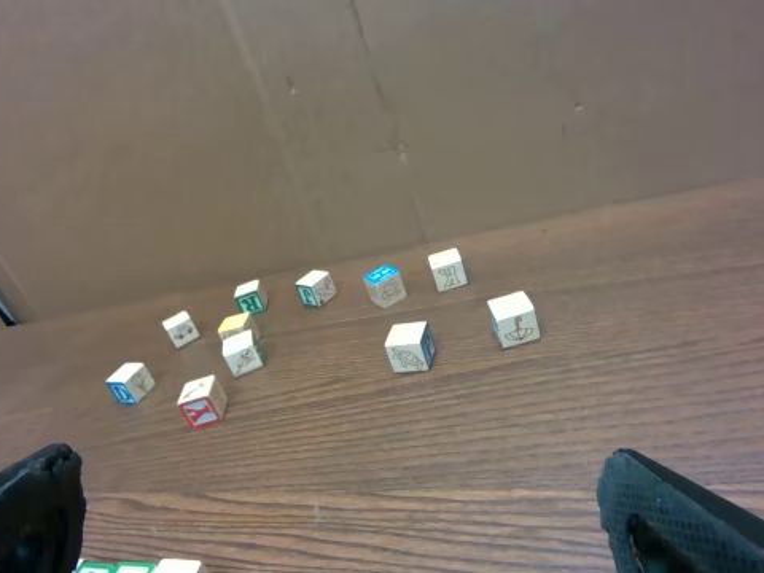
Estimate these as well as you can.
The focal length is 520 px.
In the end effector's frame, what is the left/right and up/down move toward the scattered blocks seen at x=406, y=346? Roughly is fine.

Move the gripper 4 cm right and 14 cm down.

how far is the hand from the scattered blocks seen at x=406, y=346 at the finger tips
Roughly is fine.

That's about 32 cm.

